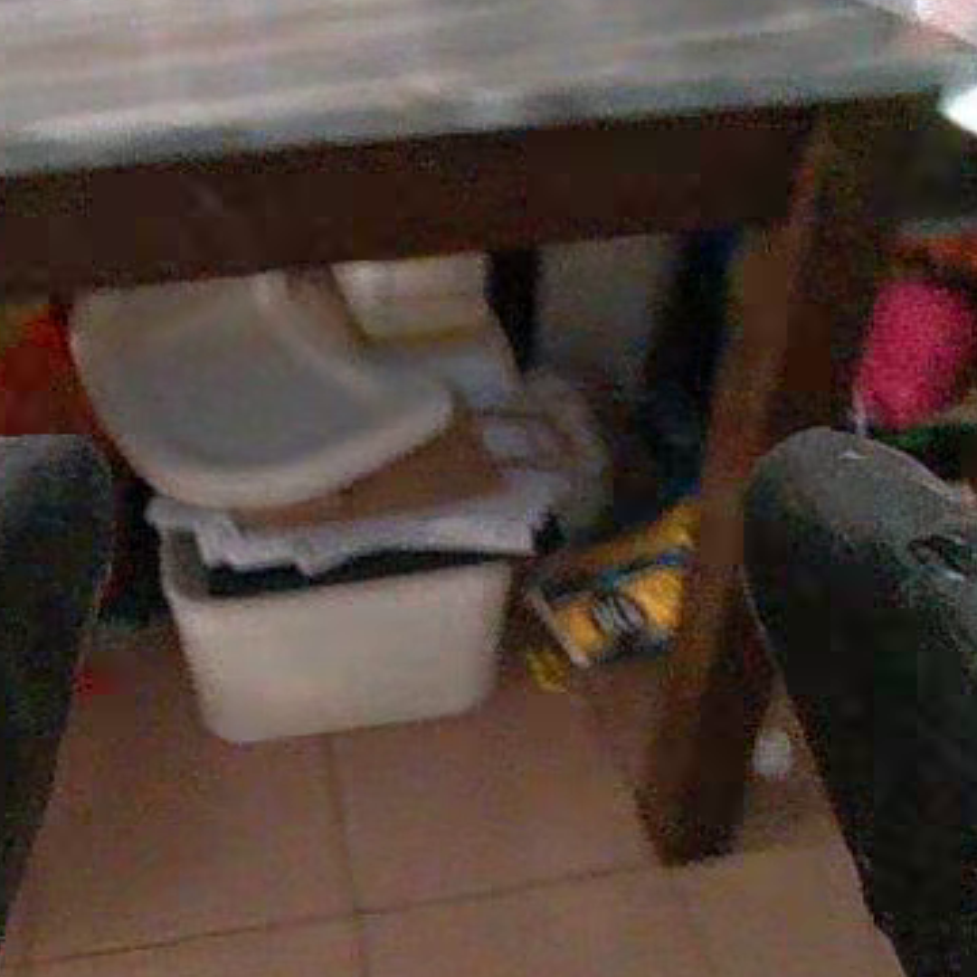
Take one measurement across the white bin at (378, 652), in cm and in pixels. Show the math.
Physical size ≈ 29.0 cm
Opposite edges: (184, 637), (495, 661)
Size in pixels = √((495 − 184)² + (661 − 637)²) = 312 px
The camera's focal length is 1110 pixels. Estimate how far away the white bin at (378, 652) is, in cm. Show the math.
Distance = focal length × physical size ÷ size in pixels = 1110 × 29.0 ÷ 312 = 103.2 cm
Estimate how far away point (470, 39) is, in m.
0.587
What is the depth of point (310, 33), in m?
0.605
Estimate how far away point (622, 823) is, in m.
1.009
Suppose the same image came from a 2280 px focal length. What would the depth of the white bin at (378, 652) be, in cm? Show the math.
Distance = focal length × physical size ÷ size in pixels = 2280 × 29.0 ÷ 312 = 211.9 cm
